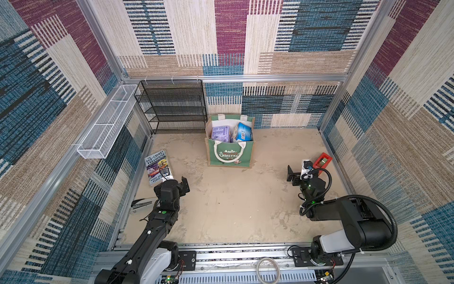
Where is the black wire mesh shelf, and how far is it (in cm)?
(170, 106), 111.8 cm
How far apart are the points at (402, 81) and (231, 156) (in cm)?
75.8
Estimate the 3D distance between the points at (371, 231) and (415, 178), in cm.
37.6
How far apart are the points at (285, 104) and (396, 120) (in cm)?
55.3
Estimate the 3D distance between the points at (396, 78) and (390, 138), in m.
0.232
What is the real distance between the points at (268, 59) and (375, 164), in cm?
70.4
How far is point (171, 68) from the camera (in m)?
0.923
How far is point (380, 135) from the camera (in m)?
0.779
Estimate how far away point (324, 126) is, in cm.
122.5
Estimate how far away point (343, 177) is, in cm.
104.2
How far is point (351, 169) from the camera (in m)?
0.980
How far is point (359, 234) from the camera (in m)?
0.441
